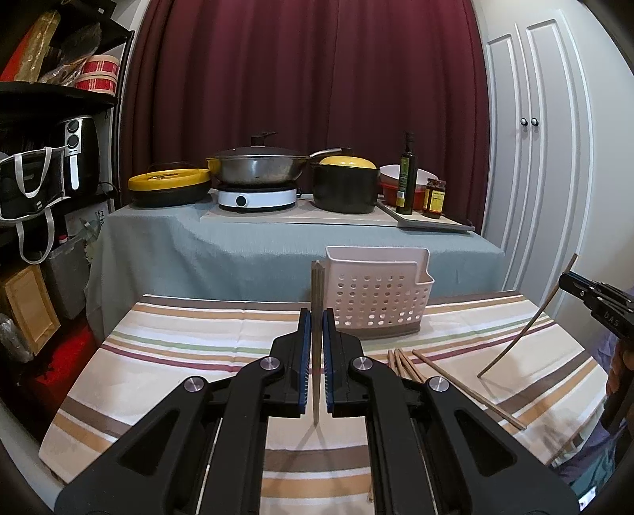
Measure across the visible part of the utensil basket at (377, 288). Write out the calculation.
Real size ≈ 15.6 cm
Opposite edges: (378, 337), (379, 247)
Size in the image = √((379 − 378)² + (337 − 247)²) = 90 px
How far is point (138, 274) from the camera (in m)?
0.548
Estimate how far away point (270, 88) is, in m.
0.879
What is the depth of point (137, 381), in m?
0.248
